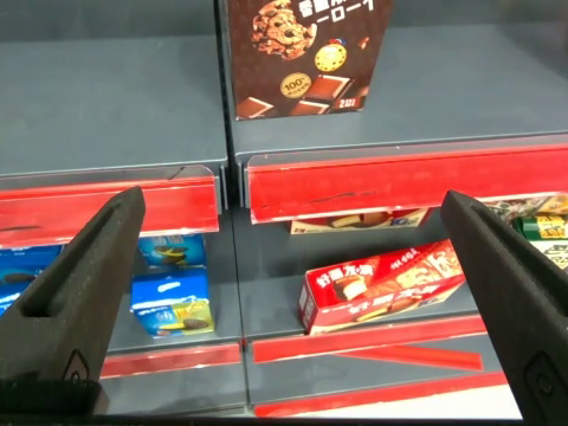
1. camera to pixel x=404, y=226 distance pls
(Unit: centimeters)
About 74.2 cm.
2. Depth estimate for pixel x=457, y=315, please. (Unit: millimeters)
About 679 mm.
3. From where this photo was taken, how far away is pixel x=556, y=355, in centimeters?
About 7.5 cm.
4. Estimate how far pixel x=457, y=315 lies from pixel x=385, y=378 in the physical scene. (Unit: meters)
About 0.168 m.
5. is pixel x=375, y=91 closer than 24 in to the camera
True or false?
True.
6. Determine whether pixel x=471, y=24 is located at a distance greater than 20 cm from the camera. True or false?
True.
